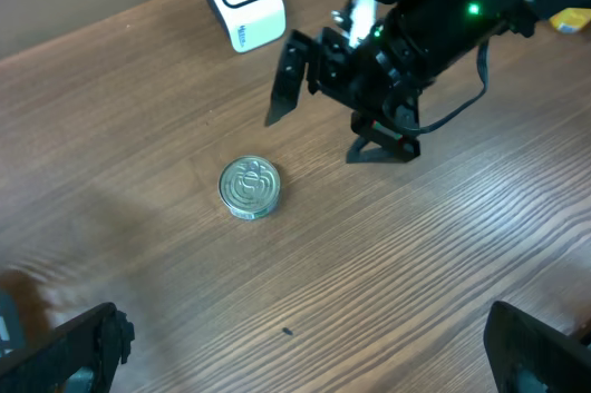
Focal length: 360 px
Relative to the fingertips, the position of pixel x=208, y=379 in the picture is lower.
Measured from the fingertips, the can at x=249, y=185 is 0.357 metres away.
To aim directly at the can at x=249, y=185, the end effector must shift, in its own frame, down.
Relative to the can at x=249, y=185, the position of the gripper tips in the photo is lower.
